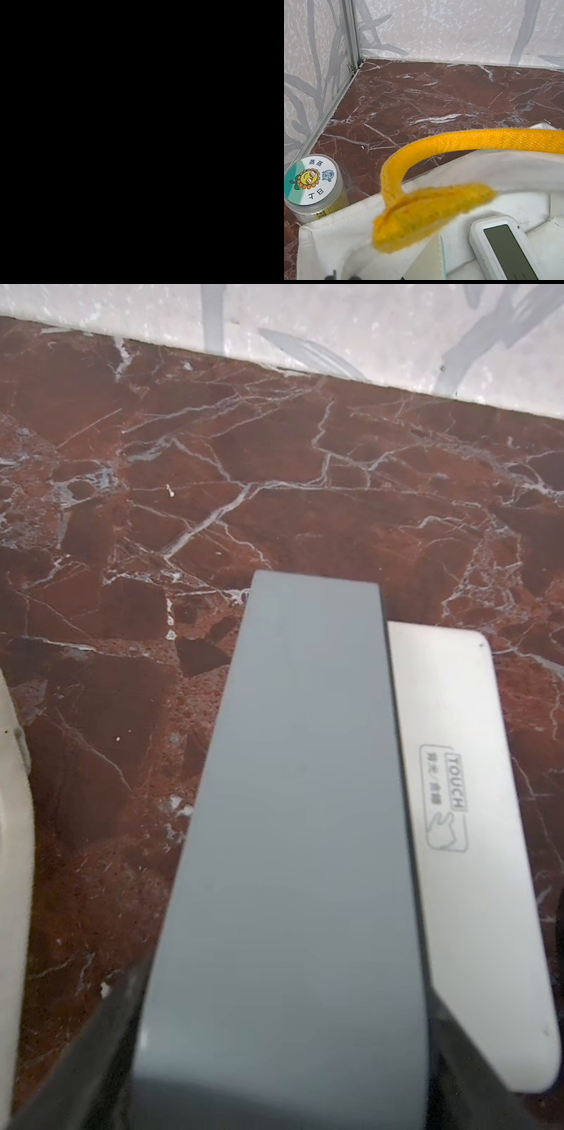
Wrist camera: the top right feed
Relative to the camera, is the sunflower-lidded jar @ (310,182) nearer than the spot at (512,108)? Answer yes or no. yes
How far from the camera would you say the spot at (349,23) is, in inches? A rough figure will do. 23 inches, roughly.
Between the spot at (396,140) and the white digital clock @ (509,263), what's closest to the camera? Looks like the white digital clock @ (509,263).
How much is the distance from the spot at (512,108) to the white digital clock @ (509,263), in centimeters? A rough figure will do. ~30 centimeters
